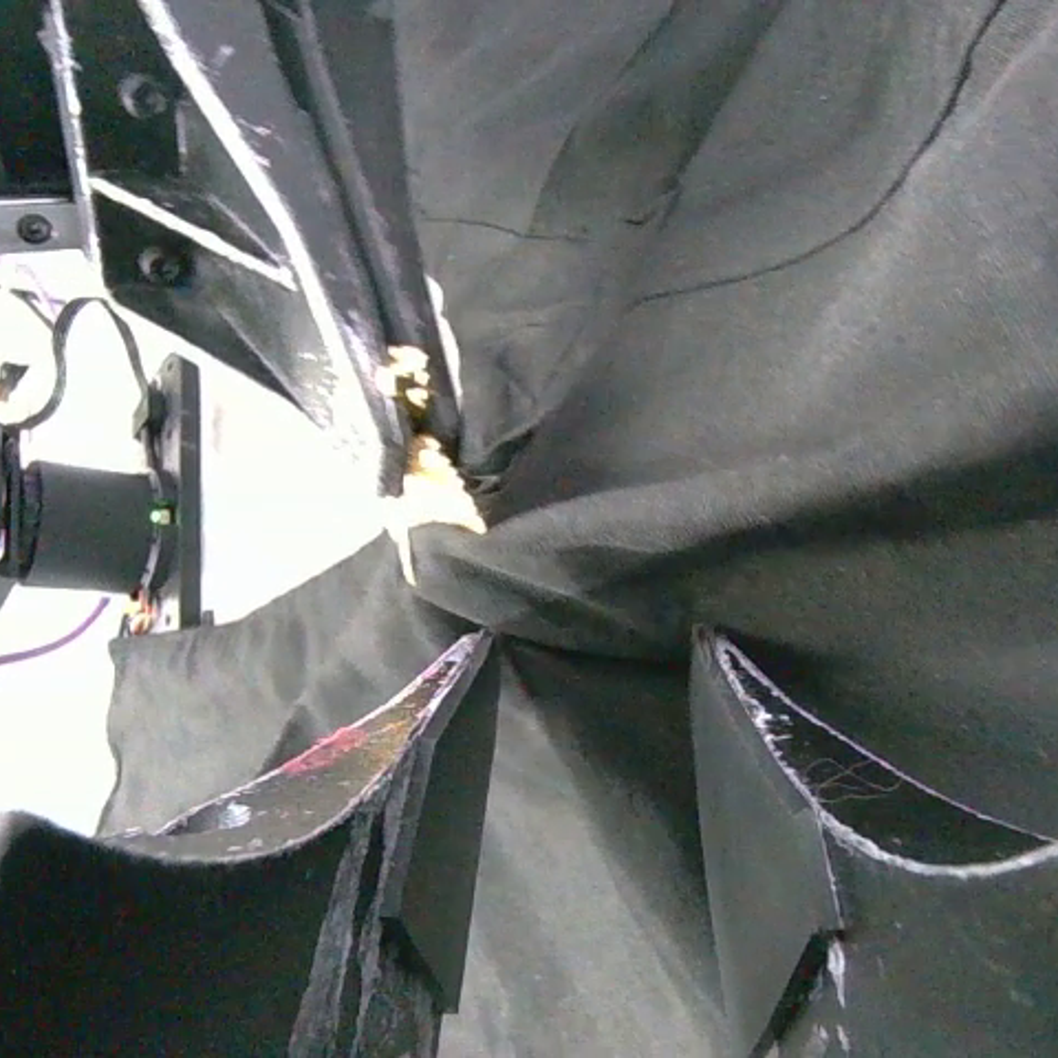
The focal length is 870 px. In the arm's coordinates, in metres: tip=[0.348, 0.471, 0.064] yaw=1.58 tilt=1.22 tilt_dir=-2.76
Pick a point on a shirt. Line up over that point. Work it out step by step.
Shirt: at (574, 591)
Spot straight below the gripper: (723, 661)
Gap right in the image ≈ -0.024 m
Gap up in the image ≈ 0.015 m
Image right, in the arm's axes = (cos(yaw), sin(yaw)) = (cos(1.58), sin(1.58)) = (-0.009, 1.000)
Image up, in the arm's axes = (-sin(yaw), cos(yaw)) = (-1.000, -0.009)
Move = gap right * image right + gap up * image up = -0.024 * (-0.009, 1.000) + 0.015 * (-1.000, -0.009) = (-0.015, -0.024) m
Goal = tip + move = (0.348, 0.471) + (-0.015, -0.024) = (0.333, 0.447) m
Length of the move = sqrt((-0.015)^2 + (-0.024)^2) = 0.028 m
Lined up before the move (within 0.02 m)? 0.028 >= 0.02, so no
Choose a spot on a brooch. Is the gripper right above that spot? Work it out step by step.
Brooch: at (422, 452)
Spot straight below the gripper: (723, 661)
Gap right in the image ≈ -0.009 m
Gap up in the image ≈ 0.031 m
Image right, in the arm's axes = (cos(yaw), sin(yaw)) = (cos(1.58), sin(1.58)) = (-0.009, 1.000)
Image up, in the arm's axes = (-sin(yaw), cos(yaw)) = (-1.000, -0.009)
Move = gap right * image right + gap up * image up = -0.009 * (-0.009, 1.000) + 0.031 * (-1.000, -0.009) = (-0.031, -0.009) m
Goal = tip + move = (0.348, 0.471) + (-0.031, -0.009) = (0.317, 0.462) m
Length of the move = sqrt((-0.031)^2 + (-0.009)^2) = 0.032 m
Lined up (within 0.02 m)? 0.032 >= 0.02, so no
